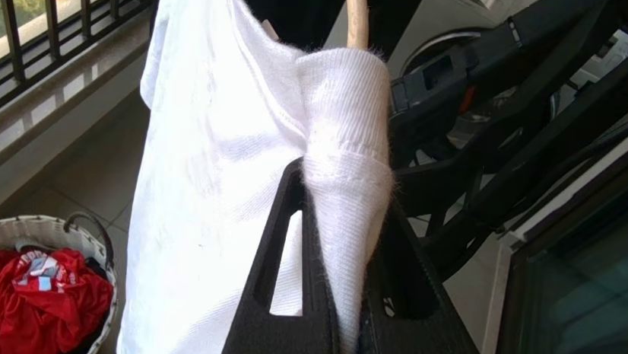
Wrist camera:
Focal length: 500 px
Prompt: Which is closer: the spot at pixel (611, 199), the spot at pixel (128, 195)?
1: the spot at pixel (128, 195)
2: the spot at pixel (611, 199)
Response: 1

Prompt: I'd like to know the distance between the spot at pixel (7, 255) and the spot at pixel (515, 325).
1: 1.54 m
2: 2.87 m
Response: 1

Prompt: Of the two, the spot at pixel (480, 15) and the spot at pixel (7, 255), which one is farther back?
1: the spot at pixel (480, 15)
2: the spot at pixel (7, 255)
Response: 1

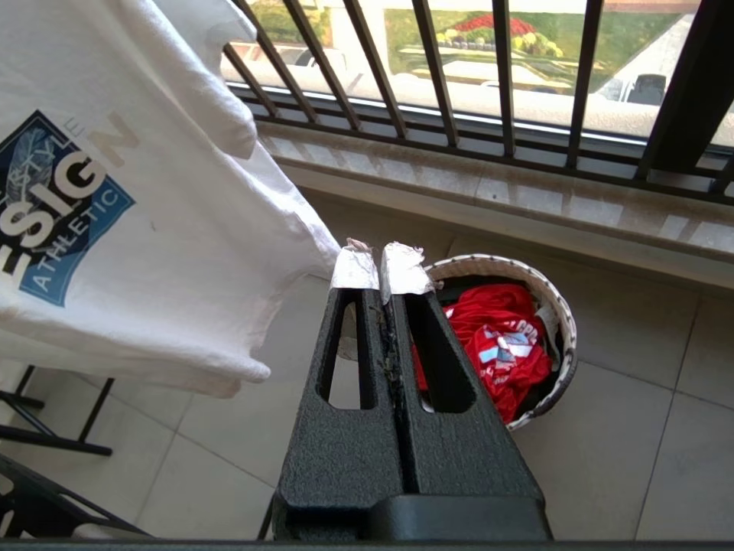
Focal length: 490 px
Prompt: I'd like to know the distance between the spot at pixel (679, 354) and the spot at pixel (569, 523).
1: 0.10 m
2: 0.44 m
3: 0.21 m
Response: 2

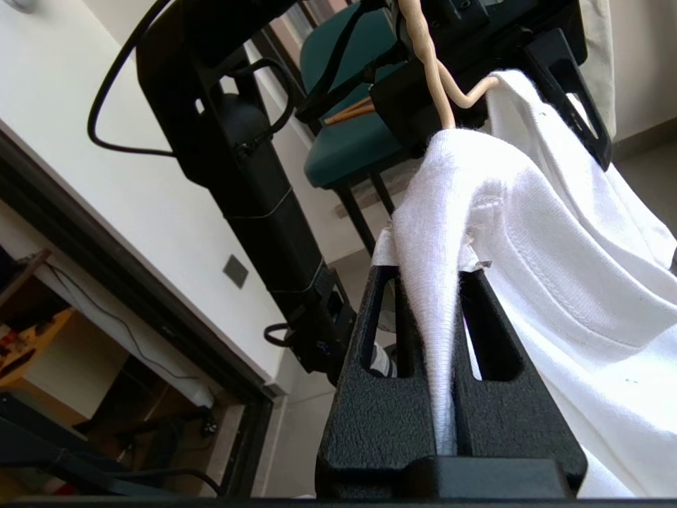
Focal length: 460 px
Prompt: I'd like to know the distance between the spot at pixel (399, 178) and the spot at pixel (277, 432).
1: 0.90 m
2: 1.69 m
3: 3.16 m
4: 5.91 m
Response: 1

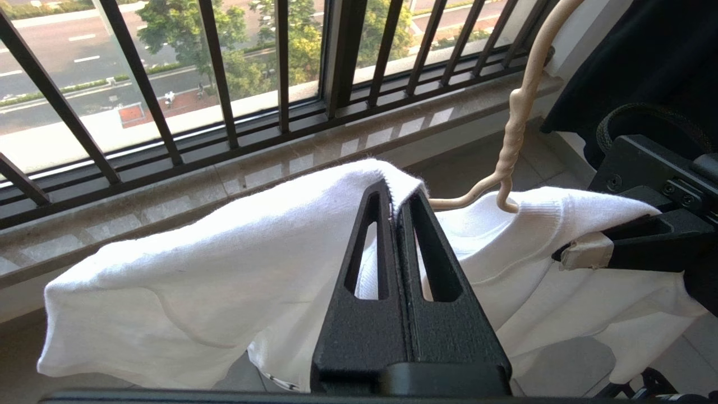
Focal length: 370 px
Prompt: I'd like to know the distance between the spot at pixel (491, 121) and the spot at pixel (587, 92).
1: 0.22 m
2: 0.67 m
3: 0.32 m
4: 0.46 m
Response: 2

